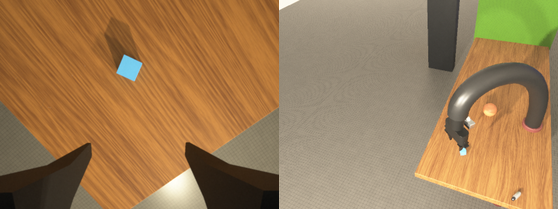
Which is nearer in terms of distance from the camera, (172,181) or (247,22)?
(247,22)

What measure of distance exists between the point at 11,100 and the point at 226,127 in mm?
292

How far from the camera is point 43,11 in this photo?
0.19 meters

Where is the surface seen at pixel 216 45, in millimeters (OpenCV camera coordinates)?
(97, -75, 194)

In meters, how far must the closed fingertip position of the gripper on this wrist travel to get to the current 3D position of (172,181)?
1.23

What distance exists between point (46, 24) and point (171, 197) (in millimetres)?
1344

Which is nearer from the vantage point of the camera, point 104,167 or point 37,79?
point 37,79

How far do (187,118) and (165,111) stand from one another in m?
0.03

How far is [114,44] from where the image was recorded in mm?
193

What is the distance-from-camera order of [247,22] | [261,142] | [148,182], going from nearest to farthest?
[247,22], [148,182], [261,142]

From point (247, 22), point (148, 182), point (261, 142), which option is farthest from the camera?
point (261, 142)

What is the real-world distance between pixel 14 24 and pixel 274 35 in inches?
12.64

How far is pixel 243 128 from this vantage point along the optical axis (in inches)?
8.41

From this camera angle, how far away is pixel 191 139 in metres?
0.22

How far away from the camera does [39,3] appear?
184 mm

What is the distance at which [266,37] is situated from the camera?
0.19 m

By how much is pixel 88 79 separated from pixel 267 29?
23.3 cm

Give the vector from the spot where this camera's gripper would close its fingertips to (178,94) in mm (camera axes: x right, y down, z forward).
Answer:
(53, -42, 105)

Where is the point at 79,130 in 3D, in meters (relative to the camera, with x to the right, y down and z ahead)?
(-0.083, 0.035, 0.212)

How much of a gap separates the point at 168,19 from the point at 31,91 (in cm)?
19.9

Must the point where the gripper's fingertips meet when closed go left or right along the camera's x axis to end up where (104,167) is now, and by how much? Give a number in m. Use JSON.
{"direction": "left", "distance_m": 0.050}

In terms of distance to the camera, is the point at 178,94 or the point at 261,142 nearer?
the point at 178,94

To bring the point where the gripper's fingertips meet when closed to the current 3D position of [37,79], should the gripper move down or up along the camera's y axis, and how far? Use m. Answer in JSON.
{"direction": "up", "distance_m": 0.061}

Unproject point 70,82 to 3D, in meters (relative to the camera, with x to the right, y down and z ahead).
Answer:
(-0.090, -0.029, 0.201)

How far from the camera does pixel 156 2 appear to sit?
0.18m

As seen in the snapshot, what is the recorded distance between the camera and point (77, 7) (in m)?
0.18

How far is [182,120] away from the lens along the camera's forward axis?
211 mm
